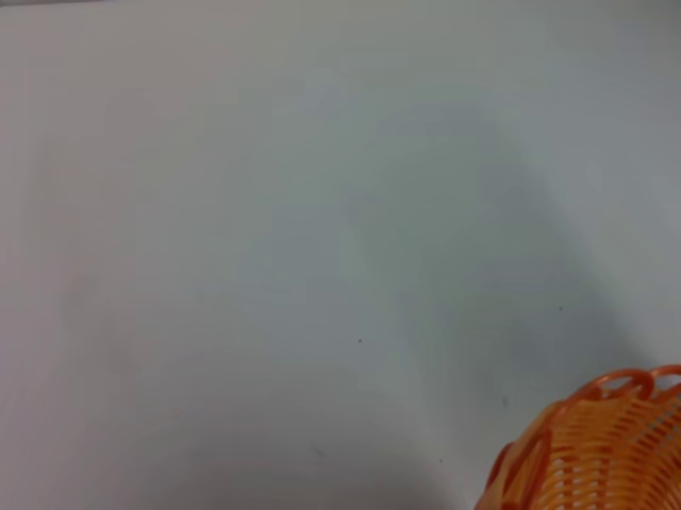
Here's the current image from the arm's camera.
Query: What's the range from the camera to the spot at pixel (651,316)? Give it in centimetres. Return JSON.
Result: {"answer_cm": 37.2}
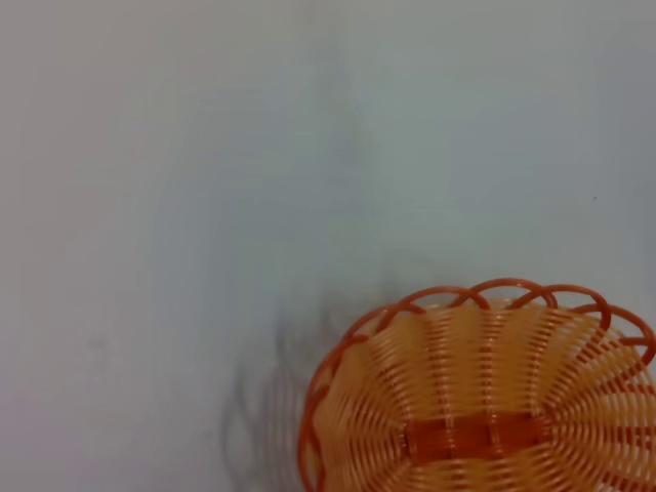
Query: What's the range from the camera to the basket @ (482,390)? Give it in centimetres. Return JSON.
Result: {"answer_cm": 26.4}
